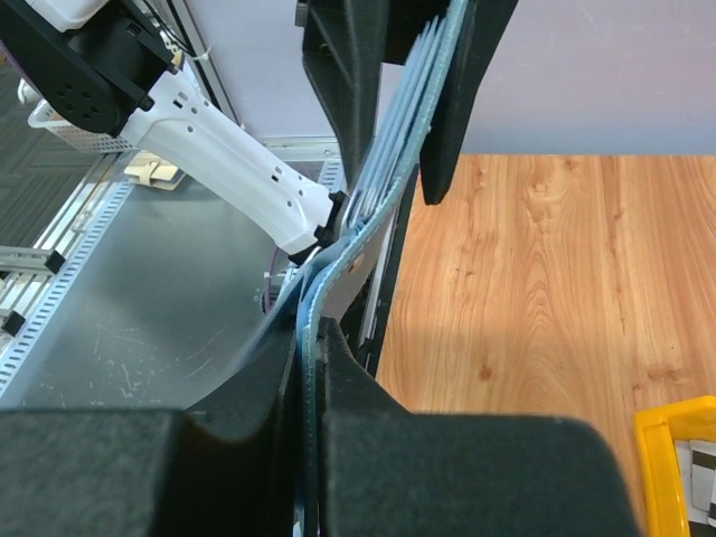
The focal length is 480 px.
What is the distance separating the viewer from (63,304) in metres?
0.675

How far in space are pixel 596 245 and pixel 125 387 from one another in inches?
23.40

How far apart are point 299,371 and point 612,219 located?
0.605 metres

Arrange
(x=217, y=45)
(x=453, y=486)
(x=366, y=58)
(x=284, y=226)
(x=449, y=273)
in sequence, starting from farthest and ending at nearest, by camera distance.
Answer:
(x=217, y=45), (x=449, y=273), (x=284, y=226), (x=366, y=58), (x=453, y=486)

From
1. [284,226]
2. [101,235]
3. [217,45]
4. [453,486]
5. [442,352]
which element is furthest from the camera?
[101,235]

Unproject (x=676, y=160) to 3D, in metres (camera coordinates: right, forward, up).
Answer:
(0.415, 0.646, 0.141)

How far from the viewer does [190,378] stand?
0.566 m

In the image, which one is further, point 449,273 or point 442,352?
point 449,273

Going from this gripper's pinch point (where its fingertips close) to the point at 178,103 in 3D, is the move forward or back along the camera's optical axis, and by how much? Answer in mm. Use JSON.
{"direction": "forward", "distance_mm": 245}

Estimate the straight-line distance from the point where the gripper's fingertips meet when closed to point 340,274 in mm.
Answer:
29

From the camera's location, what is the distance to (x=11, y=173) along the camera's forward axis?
2.427 m

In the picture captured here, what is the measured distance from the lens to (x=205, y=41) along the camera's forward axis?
69.3cm

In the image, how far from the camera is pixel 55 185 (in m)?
2.291

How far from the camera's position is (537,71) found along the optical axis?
0.633 m

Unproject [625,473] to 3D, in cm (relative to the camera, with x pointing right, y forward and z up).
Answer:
(23.8, 43.9, -18.3)

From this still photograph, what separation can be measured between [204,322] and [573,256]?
463mm

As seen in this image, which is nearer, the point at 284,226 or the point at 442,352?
the point at 284,226

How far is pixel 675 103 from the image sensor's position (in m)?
0.630

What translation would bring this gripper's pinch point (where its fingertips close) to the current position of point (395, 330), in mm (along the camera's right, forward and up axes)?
(57, 416, -54)

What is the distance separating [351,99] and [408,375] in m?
0.393

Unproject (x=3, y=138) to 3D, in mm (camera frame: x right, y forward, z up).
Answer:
(-2073, 2679, 763)

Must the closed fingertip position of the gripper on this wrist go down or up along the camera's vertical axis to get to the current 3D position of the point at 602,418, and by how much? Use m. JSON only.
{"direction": "down", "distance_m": 0.125}

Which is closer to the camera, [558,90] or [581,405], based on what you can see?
[581,405]

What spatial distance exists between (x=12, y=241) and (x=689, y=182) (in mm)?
2454

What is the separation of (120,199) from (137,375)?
354mm

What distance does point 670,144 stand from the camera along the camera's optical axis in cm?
67.7

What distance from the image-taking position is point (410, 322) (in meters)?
0.566
